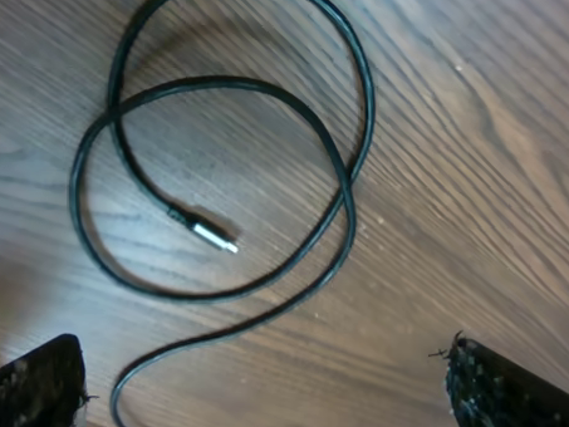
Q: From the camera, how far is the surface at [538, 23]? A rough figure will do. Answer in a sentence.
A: From the lens, the surface at [538, 23] is about 186 mm away.
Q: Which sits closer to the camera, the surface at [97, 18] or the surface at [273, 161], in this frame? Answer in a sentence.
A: When the surface at [97, 18] and the surface at [273, 161] are compared by distance to the camera, the closer is the surface at [97, 18].
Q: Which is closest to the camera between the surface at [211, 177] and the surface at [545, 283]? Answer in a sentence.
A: Looking at the surface at [211, 177] and the surface at [545, 283], the camera sits closer to the surface at [211, 177].
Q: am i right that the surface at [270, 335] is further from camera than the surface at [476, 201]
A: yes
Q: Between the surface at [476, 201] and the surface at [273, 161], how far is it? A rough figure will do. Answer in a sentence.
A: A straight line from the surface at [273, 161] to the surface at [476, 201] would be 119 mm long.
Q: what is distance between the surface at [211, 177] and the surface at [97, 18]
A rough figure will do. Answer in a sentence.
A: From the surface at [211, 177] to the surface at [97, 18] it is 87 mm.
